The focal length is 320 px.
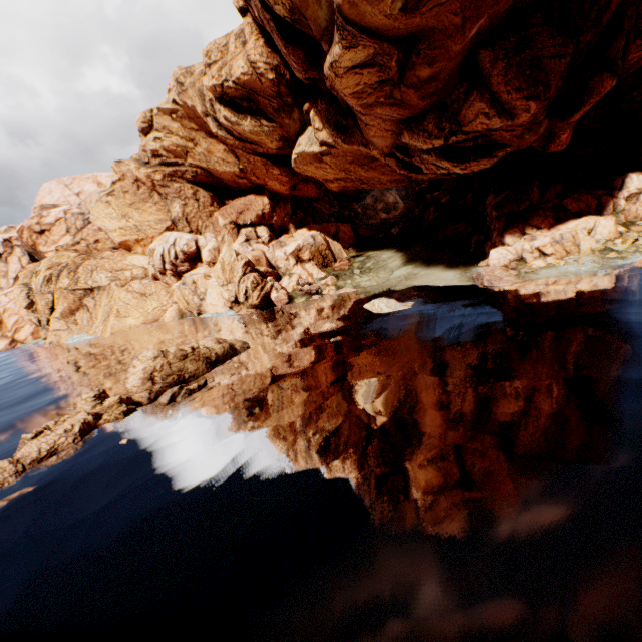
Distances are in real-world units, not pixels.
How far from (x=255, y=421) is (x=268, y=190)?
49.1m

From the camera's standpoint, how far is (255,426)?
546 inches

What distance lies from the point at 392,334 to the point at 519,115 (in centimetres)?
1934

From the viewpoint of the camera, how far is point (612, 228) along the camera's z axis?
2833cm

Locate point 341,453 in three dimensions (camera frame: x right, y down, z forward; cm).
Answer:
(70, 451, 1090)

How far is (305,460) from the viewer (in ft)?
35.9

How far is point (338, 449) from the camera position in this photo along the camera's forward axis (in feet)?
36.5

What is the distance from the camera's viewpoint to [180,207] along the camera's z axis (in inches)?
2195

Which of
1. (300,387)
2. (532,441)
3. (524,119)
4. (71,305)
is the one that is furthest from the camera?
(71,305)

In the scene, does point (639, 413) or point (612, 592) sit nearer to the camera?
point (612, 592)

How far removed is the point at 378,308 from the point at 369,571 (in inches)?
862

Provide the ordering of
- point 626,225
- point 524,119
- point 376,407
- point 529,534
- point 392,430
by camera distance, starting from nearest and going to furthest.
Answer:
point 529,534 → point 392,430 → point 376,407 → point 524,119 → point 626,225

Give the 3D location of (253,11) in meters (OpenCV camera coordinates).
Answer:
(-6.49, -29.66, 30.77)

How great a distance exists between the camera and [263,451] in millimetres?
12000

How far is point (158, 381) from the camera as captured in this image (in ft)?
65.0

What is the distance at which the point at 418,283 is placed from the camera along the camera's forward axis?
35406mm

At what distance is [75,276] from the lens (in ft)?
186

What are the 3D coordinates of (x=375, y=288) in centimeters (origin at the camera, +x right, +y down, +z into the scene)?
(659, -393, 3869)

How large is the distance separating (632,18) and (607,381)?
91.4 ft

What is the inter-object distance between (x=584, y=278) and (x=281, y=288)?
3011 cm

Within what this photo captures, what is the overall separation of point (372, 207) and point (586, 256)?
156 ft

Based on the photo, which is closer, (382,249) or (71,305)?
(382,249)
